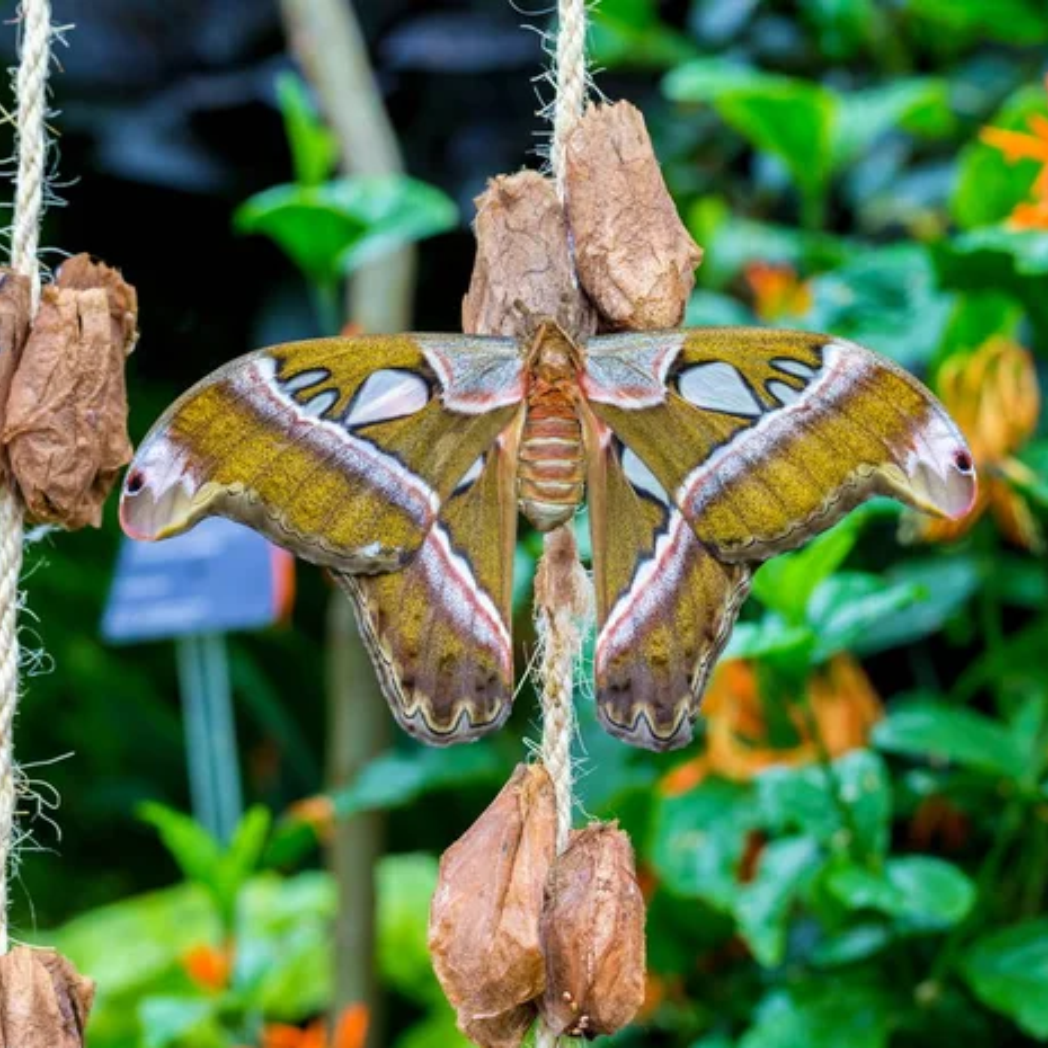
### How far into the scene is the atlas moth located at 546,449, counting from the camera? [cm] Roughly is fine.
59 centimeters

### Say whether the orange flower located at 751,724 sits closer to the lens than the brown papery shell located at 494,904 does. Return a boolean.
false

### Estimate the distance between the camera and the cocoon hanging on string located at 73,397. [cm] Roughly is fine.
59 centimeters

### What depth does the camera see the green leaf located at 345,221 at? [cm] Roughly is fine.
96 centimeters

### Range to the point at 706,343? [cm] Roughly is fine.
58 centimeters

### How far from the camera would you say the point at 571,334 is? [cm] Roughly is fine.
59 centimeters

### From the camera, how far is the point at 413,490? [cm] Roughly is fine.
58 centimeters

